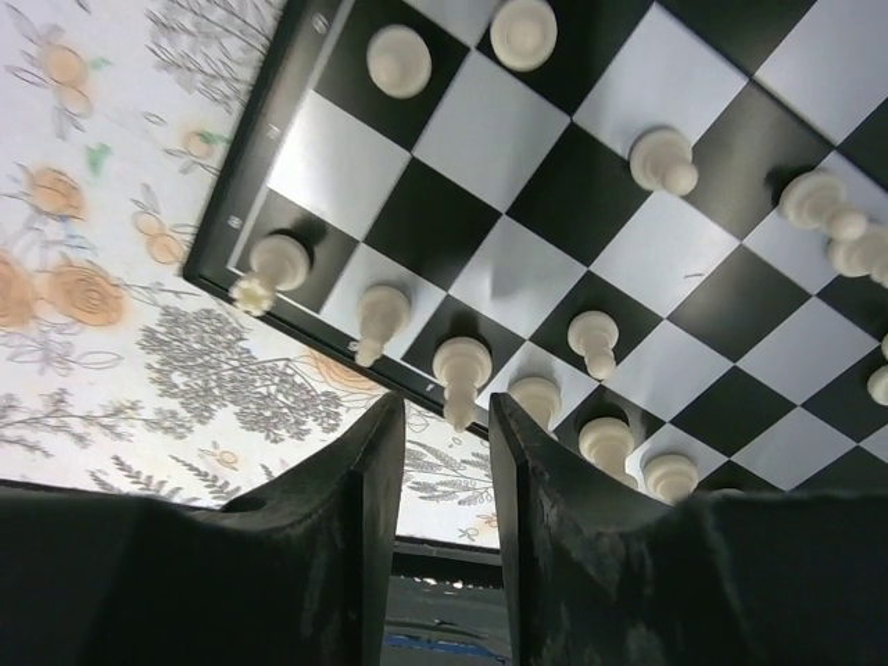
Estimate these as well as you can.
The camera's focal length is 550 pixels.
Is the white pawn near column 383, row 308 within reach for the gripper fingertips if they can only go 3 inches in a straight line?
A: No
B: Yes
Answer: B
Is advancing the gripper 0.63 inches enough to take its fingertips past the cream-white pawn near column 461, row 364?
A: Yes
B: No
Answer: B
